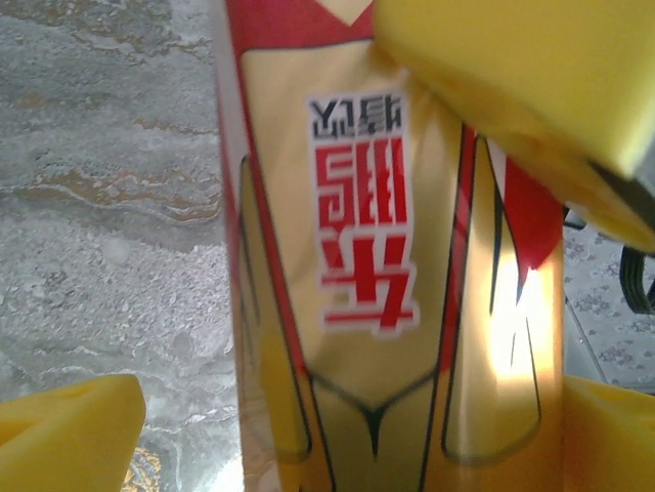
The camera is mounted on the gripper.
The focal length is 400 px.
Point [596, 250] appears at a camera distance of 62.0 cm.
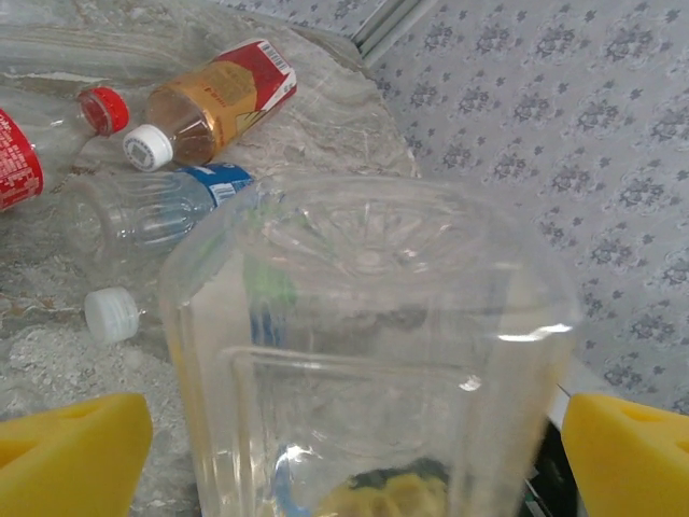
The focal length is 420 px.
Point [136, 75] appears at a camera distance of 36.2 cm.
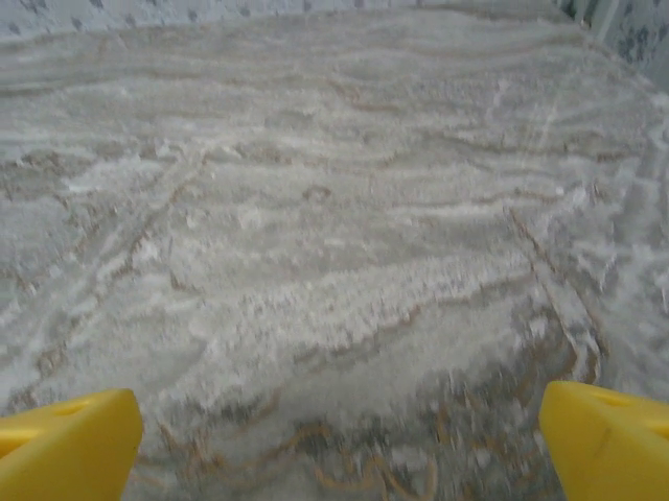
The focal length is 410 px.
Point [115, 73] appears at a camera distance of 31.9 cm.
